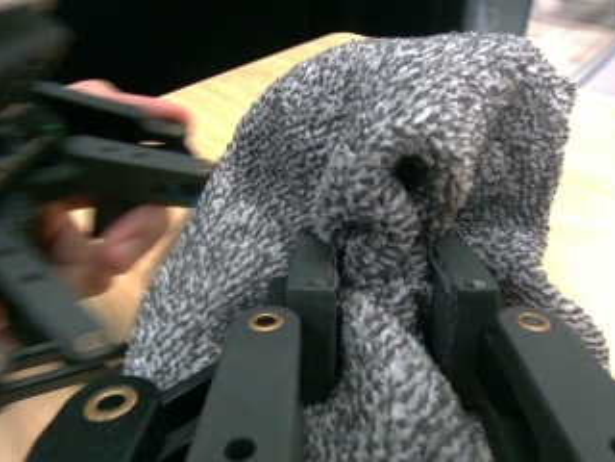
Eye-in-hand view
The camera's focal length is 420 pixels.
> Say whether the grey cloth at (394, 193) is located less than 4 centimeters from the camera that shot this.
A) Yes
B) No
B)
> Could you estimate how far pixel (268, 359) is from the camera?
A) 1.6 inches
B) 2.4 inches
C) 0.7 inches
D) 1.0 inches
B)
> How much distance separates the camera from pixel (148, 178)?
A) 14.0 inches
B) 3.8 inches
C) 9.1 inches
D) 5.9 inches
D)
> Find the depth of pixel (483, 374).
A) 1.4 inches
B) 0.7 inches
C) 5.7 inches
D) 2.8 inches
D)
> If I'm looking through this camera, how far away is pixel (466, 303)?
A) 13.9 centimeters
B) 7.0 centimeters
B)
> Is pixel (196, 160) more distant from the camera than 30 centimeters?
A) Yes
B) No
B)
